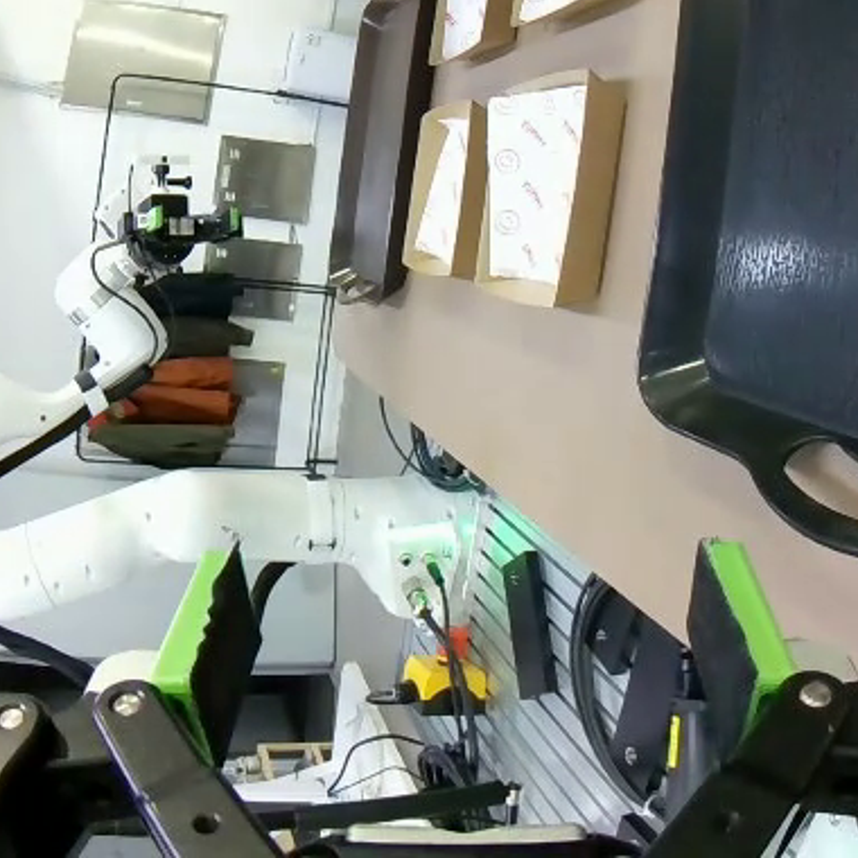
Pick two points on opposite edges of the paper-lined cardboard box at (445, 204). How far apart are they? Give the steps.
Actual span ≈ 15.3 cm
Opposite edges: (438, 276), (457, 103)
Apparent span = √((457 - 438)² + (276 - 103)²) = 174 px
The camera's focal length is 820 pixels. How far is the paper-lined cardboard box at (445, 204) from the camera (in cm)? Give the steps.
Depth = focal length × actual span / apparent span = 820 × 15.3 / 174 = 72.1 cm
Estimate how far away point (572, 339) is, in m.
0.516
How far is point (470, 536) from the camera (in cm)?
96.1
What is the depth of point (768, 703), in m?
0.092
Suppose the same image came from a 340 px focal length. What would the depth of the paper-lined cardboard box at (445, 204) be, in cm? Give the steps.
Depth = focal length × actual span / apparent span = 340 × 15.3 / 174 = 29.9 cm
